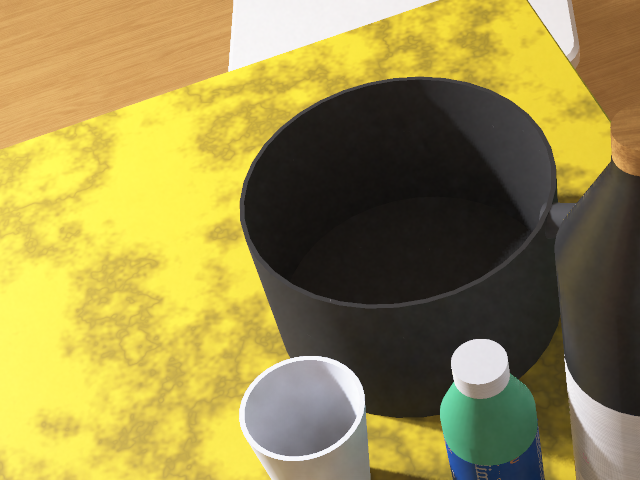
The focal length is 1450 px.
the pot at [407, 233] camera distance: 1031 millimetres
less depth (the spot at pixel [272, 89] vs the bottle at [489, 418]): The bottle at [489, 418]
true distance the spot at pixel [383, 204] to the spot at pixel [73, 407]: 264 millimetres
depth of the spot at pixel [561, 243]: 688 millimetres
the spot at pixel [493, 260] camera range: 1000 millimetres
depth to the spot at pixel [73, 407]: 986 millimetres
true distance the pot at [407, 233] to the spot at pixel [272, 89]: 206 millimetres
